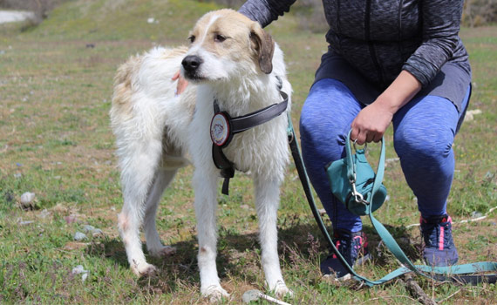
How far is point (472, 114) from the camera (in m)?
7.881
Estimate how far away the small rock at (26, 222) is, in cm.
390.7
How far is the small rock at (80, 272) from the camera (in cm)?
304.7
